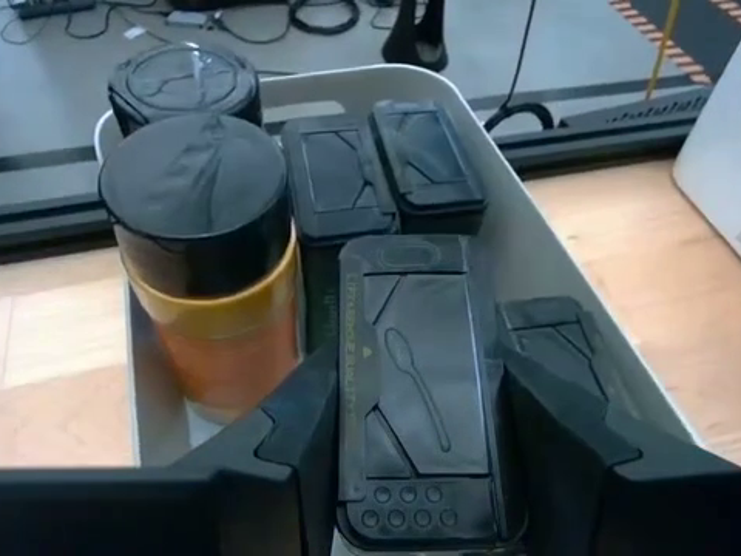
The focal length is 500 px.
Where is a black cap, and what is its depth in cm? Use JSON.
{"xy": [193, 176], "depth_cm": 11.7}
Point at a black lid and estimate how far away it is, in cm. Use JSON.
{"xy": [433, 178], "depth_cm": 16.4}
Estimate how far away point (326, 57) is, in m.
1.866
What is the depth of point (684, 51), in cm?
202.3
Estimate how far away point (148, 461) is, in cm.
13.9
